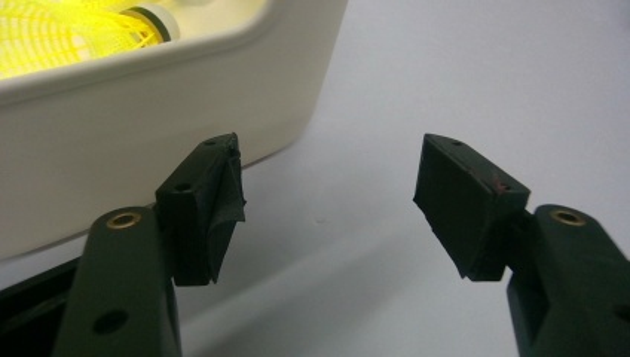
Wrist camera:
* **bin pixel:** <149, 112>
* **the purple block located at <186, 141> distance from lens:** Can't see any purple block.
